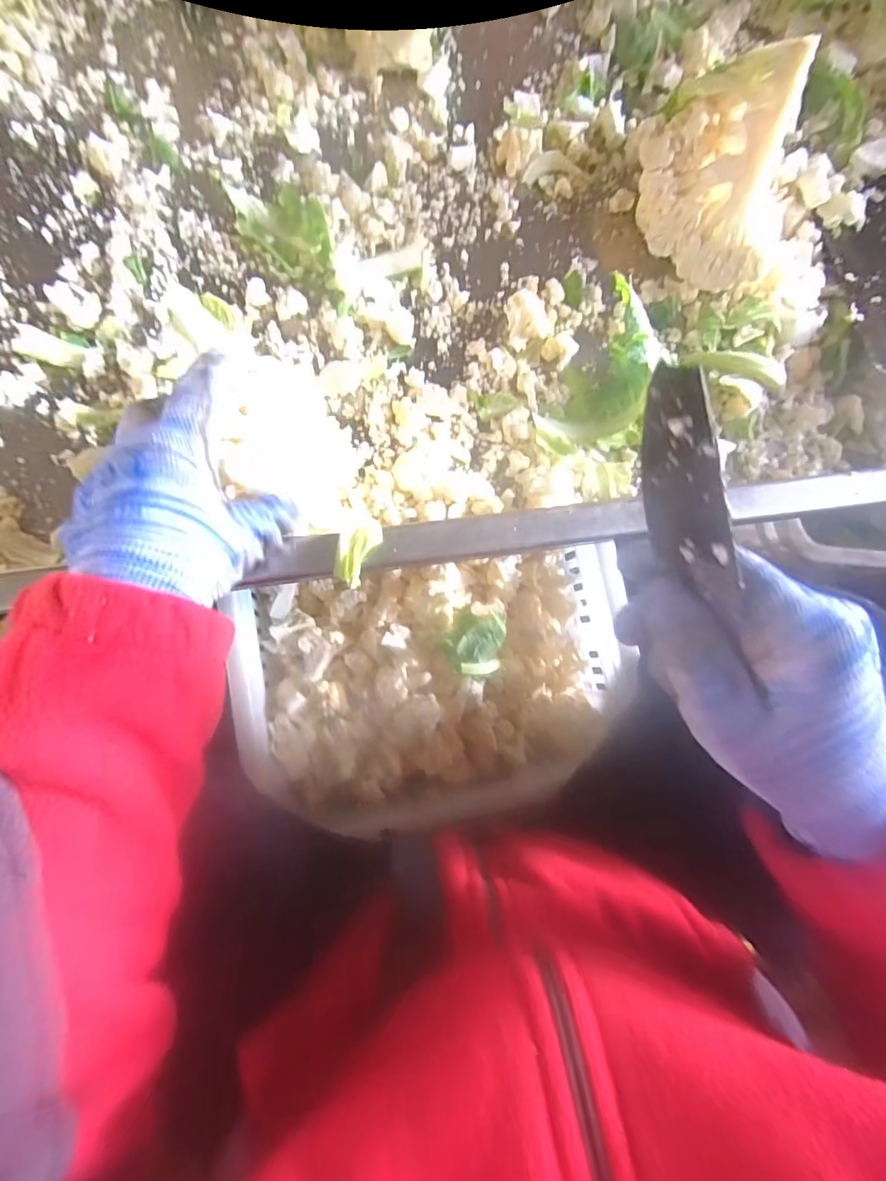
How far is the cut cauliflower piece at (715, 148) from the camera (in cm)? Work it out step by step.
Edges: (760, 47), (712, 293)
Real size ≈ 15.9 cm
Size in the image = sqrt((760 - 712)^2 + (293 - 47)^2) = 251 px
Focal length ≈ 520 px
Distance from the camera = focal length * real size / size in the image = 520 * 15.9 / 251 = 32.9 cm
